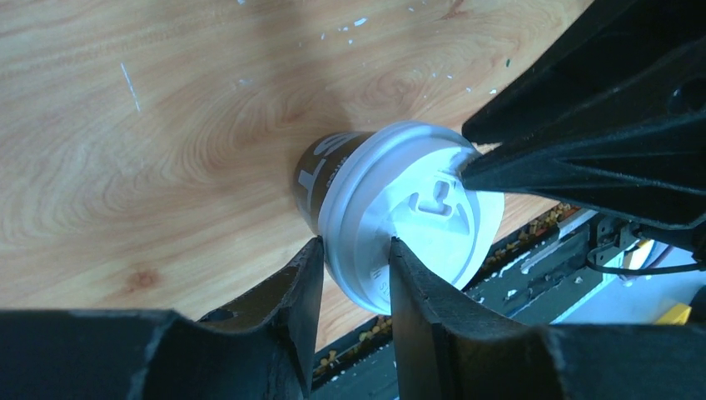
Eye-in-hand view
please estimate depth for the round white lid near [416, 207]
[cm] 14.2 cm
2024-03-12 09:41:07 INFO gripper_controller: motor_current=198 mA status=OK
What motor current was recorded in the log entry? The recorded motor current was 198 mA.
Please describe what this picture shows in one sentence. The picture shows a dark brown cup with a white lid on a wood-grained surface, with black gripper fingers positioned around it.
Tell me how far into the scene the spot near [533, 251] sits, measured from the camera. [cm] 37.2 cm
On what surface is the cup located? On the wood-grained tabletop
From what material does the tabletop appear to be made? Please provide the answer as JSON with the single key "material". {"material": "wood"}
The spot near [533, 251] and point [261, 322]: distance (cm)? 36.5 cm
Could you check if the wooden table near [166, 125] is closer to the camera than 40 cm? Yes
